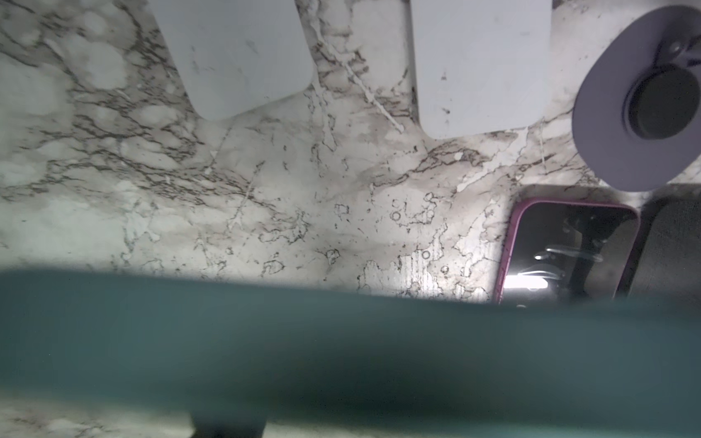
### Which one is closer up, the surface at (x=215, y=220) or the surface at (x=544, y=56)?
Of the surface at (x=215, y=220) and the surface at (x=544, y=56), the camera is closer to the surface at (x=544, y=56).

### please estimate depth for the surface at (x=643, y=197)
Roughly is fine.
The range from the camera to the surface at (x=643, y=197) is 15 centimeters.

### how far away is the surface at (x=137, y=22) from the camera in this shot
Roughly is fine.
Looking through the camera, the surface at (x=137, y=22) is about 14 centimeters away.

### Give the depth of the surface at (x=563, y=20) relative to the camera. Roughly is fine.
The surface at (x=563, y=20) sits 13 centimeters from the camera.

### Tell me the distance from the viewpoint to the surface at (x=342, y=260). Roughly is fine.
From where the picture was taken, the surface at (x=342, y=260) is about 17 centimeters away.

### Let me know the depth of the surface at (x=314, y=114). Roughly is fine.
Looking through the camera, the surface at (x=314, y=114) is about 15 centimeters away.

